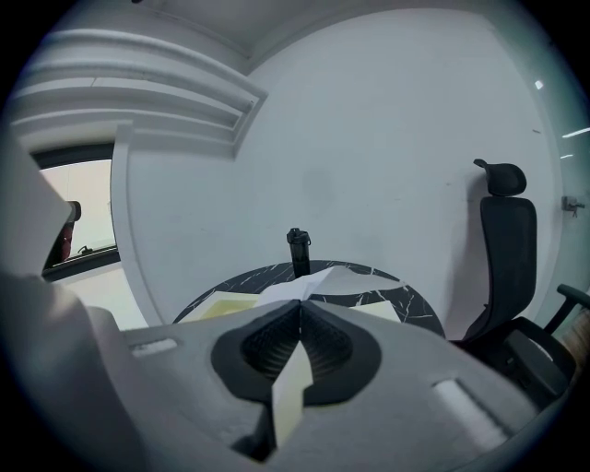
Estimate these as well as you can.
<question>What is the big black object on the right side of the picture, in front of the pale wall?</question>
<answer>It is a black office chair with a headrest.</answer>
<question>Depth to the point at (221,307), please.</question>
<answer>37.2 cm.</answer>
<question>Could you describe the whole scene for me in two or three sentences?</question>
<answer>A wide, fisheye view looks past a grey gripper with black ribbed fingers toward a round, dark marble-patterned table with white and yellowish papers on it. A tall black object stands upright near the back of the table, and a black office chair is off to the right. The walls are plain and pale, with an opening on the left showing something red and black beyond.</answer>
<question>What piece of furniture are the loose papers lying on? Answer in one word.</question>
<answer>Table</answer>
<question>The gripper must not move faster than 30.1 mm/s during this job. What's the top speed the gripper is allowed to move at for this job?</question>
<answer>30.1 mm/s</answer>
